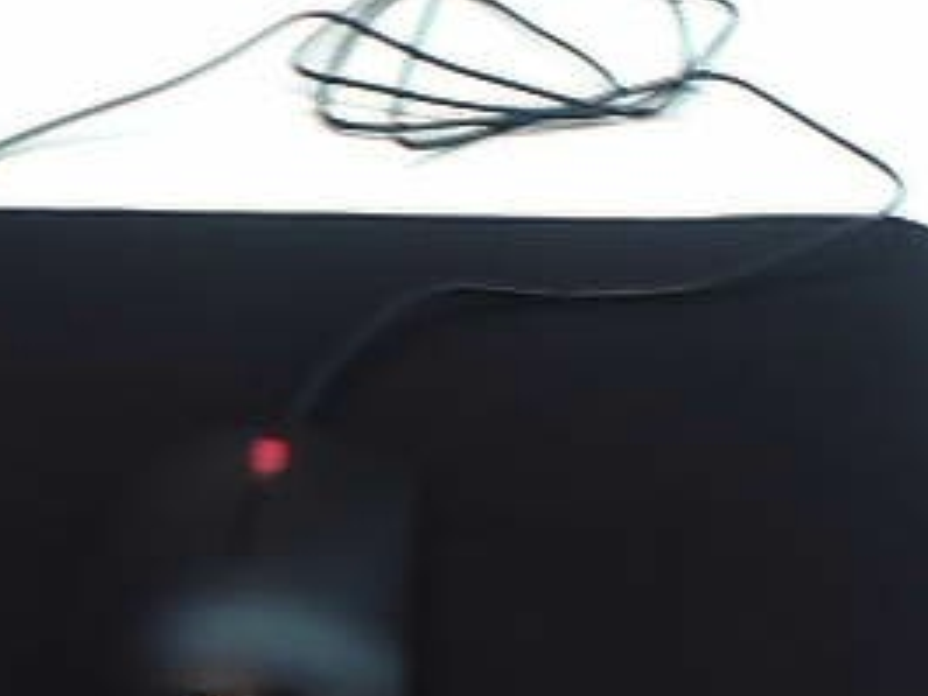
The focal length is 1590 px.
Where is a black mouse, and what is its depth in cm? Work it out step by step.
Location: (246, 627)
Edge pixels: (83, 655), (408, 663)
Span in pixels = √((408 - 83)² + (663 - 655)²) = 325 px
True span ≈ 5.3 cm
Depth = focal length · true span / span in pixels = 1590 · 5.3 / 325 = 25.9 cm
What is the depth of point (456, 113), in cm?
48.6
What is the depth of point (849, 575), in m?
0.314
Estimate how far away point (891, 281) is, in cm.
40.3
